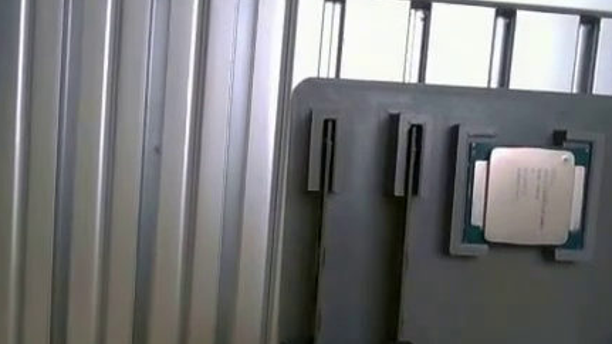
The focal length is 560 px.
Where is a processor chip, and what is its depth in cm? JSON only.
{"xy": [531, 205], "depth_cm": 24.2}
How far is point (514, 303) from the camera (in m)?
0.259
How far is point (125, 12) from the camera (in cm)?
25.7
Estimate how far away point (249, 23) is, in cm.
26.0
